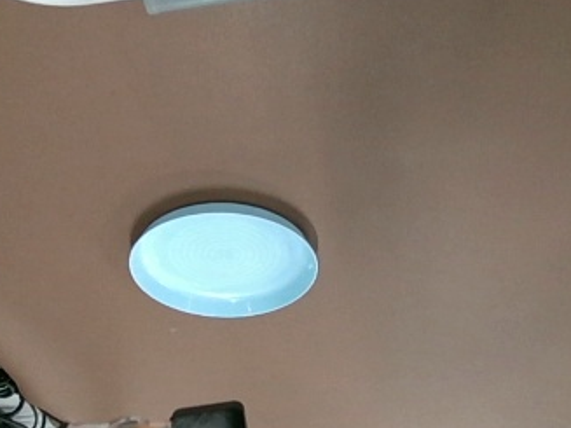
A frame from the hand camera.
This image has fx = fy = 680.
[request] Which one is closer to the lens, the spot at pixel (550, 297) or the spot at pixel (463, 163), in this image?
[reply] The spot at pixel (463, 163).
[request] How far from the camera would you say the spot at pixel (283, 327) is? A rough figure will do.
[reply] 80 cm.
[request] Based on this photo, what's the distance between the spot at pixel (550, 297) and the spot at pixel (543, 229)? A rough figure will do.
[reply] 14 cm.
[request] From this vantage point, how far off is the spot at pixel (425, 227)? A rough figure will do.
[reply] 65 cm.
[request] How far is the spot at pixel (339, 238) from me, looking through this camera? A rough figure will do.
[reply] 66 cm.
[request] How far does the camera sit from the spot at pixel (543, 229)? A rough figure will do.
[reply] 65 cm.
